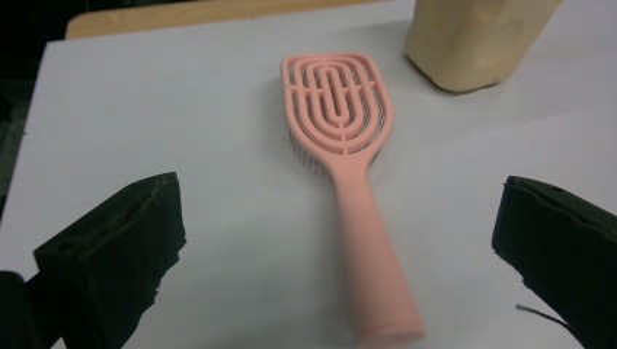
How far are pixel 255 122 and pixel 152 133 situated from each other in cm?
7.7

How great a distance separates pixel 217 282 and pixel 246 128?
0.118 metres

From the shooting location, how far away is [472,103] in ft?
0.889

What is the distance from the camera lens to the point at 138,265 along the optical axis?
0.069 metres

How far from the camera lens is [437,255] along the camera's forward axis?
18.8 centimetres

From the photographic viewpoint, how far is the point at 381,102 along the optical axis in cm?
22.1

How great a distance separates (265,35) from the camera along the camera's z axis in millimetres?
323

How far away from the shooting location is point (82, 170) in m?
0.213

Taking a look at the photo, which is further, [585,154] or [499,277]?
[585,154]

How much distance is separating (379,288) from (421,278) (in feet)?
0.164

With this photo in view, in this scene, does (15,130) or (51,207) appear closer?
(51,207)

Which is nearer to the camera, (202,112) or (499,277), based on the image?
(499,277)

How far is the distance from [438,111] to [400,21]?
14.7 cm

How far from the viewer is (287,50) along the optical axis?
0.309m

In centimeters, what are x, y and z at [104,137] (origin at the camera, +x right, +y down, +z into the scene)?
(-15.0, -2.7, 23.1)

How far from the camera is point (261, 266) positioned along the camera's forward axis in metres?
0.179

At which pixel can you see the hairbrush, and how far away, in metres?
[349, 189], 0.179 metres

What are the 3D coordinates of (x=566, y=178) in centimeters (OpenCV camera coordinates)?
(18.9, 0.3, 22.7)
